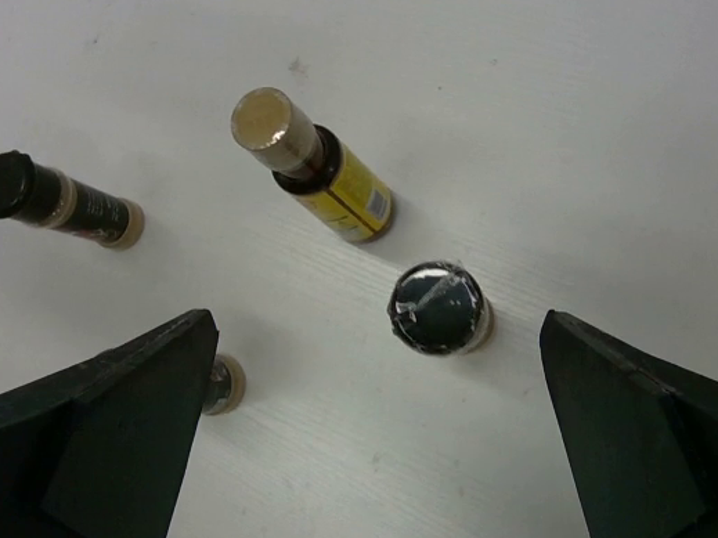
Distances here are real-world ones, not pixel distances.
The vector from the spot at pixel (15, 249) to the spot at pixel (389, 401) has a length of 12.8 inches.
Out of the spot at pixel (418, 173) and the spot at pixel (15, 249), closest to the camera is the spot at pixel (418, 173).
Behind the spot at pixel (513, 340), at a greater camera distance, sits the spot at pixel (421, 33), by 1.9 inches.
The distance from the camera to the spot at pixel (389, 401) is 13.2 inches.
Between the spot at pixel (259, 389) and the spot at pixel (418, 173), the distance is 6.9 inches.
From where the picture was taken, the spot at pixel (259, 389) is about 14.2 inches away.
